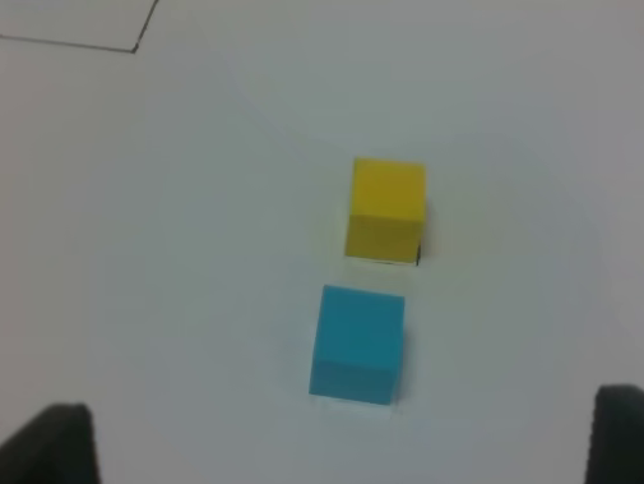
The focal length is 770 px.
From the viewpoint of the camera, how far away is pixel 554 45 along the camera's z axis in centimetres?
56.7

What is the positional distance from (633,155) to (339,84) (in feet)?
0.64

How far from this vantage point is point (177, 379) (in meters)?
0.38

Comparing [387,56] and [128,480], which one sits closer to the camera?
[128,480]

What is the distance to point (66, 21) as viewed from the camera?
542 mm

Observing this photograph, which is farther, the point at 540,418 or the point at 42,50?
the point at 42,50

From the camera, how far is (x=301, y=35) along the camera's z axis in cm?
55.4

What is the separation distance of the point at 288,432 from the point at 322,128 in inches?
8.19

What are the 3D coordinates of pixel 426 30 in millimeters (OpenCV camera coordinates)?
(76, -154, 568)

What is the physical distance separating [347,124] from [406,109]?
0.142 feet

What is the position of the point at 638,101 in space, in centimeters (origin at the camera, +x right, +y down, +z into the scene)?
(21.5, -9.6, 53.5)

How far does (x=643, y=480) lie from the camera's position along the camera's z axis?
10.2 cm

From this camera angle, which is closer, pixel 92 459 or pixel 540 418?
pixel 92 459

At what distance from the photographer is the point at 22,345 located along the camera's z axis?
0.39 meters

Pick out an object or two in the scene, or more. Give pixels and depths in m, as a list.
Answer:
- loose blue cube (357, 344): 0.364 m
- loose yellow cube (387, 208): 0.413 m

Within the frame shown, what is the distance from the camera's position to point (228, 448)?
0.36m

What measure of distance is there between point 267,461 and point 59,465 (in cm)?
26.8

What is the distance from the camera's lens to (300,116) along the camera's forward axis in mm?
503
